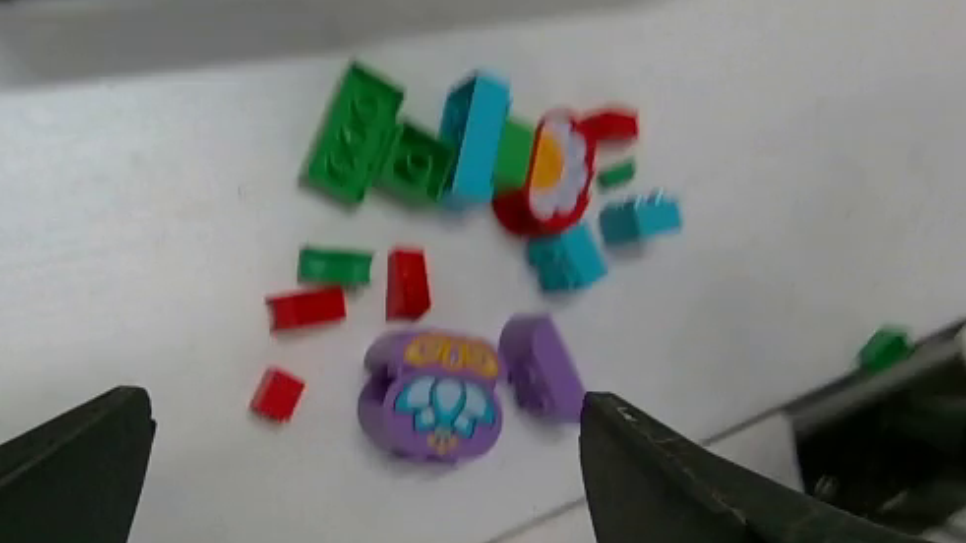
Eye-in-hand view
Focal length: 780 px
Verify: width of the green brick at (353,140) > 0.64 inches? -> Yes
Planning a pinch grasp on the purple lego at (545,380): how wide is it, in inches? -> To fit around the purple lego at (545,380), the fingers should spread 1.4 inches.
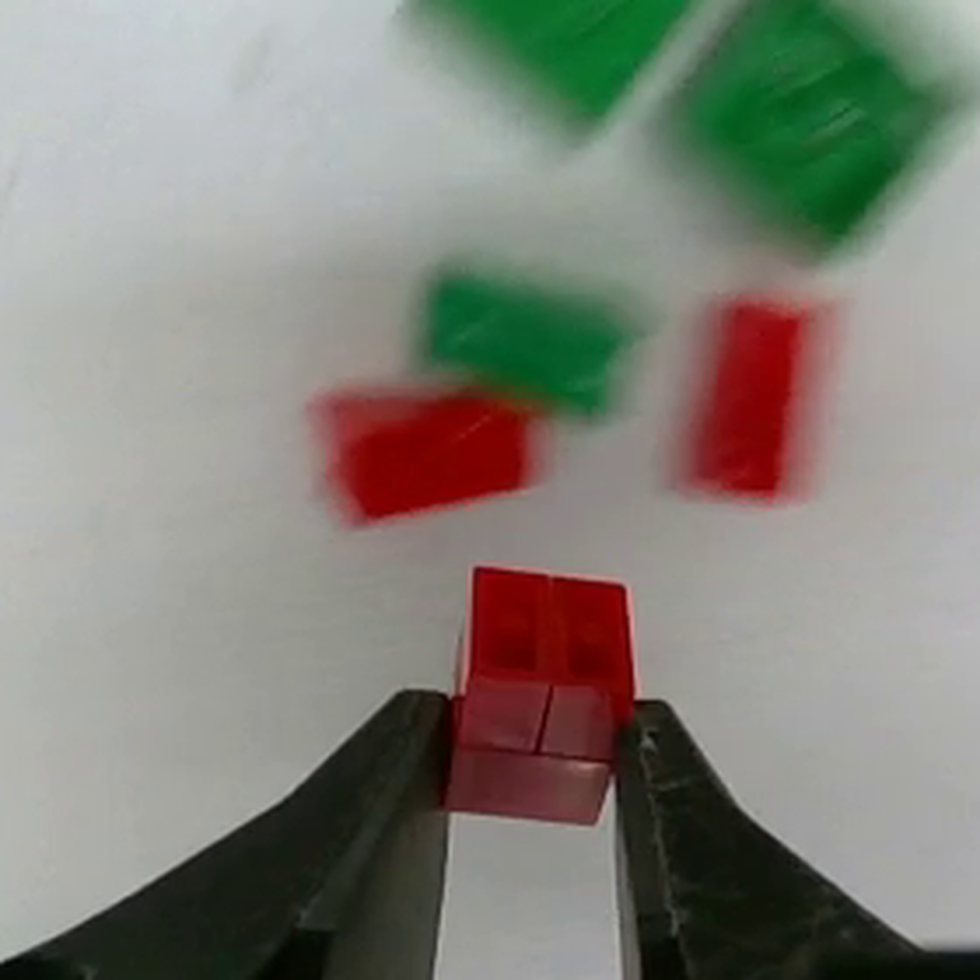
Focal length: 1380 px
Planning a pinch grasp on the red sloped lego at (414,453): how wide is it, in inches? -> To fit around the red sloped lego at (414,453), the fingers should spread 0.7 inches.
